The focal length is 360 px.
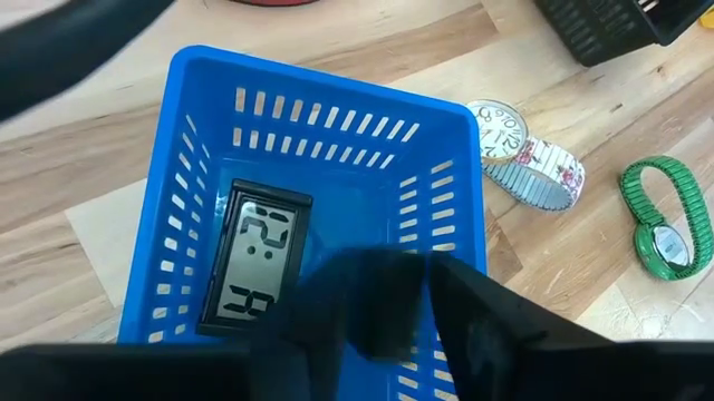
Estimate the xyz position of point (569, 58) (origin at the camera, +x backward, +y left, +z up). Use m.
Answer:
(-0.267, -0.157, 0.109)

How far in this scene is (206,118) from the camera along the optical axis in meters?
0.135

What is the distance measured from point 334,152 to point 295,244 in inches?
1.83

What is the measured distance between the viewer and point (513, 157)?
0.189m

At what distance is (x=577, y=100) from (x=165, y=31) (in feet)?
0.870

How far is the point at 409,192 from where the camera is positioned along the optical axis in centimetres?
17.0

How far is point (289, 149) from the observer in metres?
0.162

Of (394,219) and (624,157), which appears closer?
(394,219)

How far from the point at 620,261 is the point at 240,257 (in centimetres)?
24.0

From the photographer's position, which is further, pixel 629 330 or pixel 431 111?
pixel 629 330

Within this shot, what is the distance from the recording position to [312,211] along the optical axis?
0.173 meters

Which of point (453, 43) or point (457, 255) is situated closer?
point (457, 255)

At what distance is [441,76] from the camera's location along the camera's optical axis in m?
0.221

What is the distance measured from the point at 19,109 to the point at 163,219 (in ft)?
0.330

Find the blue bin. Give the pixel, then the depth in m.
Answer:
(325, 134), 0.152 m

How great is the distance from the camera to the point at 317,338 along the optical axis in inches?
2.42

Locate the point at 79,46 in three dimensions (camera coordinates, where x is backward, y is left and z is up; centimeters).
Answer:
(-15.7, 12.3, 7.0)

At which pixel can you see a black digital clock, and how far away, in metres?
(258, 262), 0.141 metres

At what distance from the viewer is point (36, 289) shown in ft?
0.439
